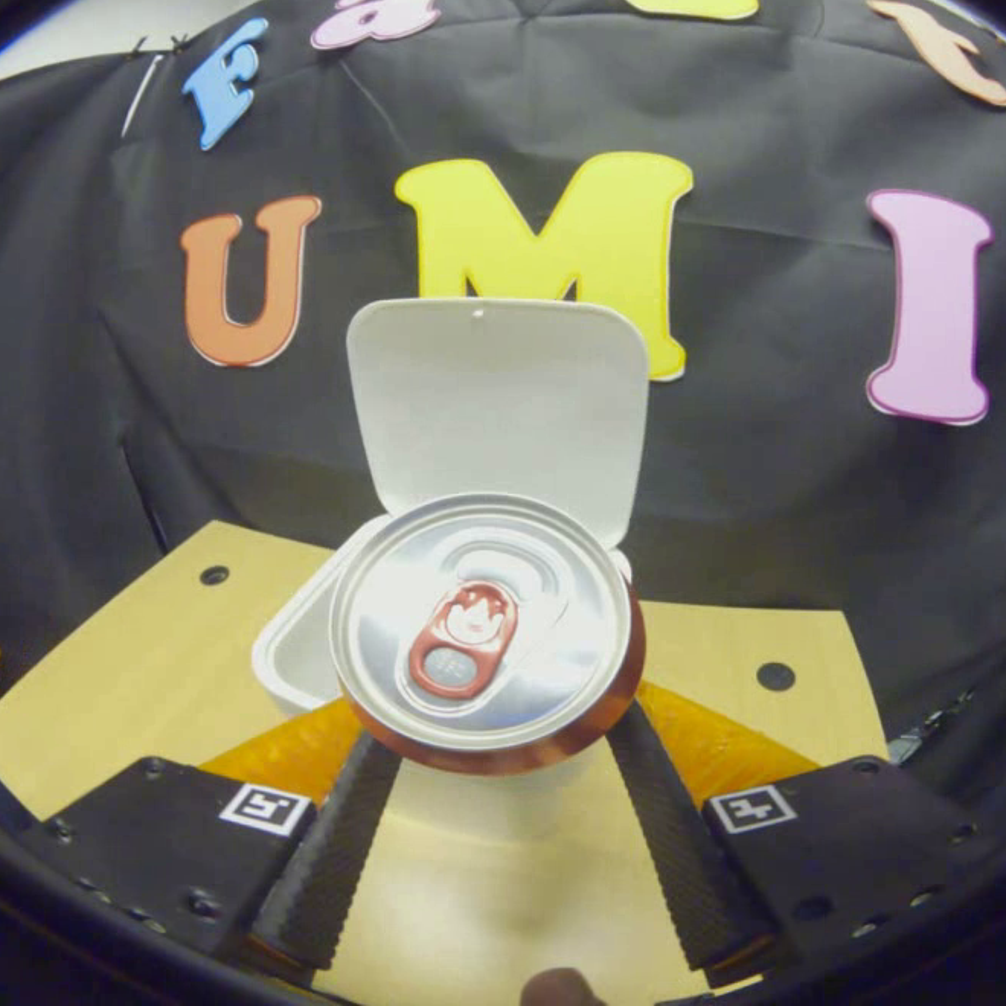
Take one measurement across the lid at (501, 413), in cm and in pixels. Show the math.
Real span ~ 16.8 cm
Endpoints: (354, 395), (642, 431)
Apparent span = sqrt((642 - 354)**2 + (431 - 395)**2) = 290 px
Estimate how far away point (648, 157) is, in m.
0.38
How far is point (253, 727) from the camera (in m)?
0.45
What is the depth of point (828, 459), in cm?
46.8
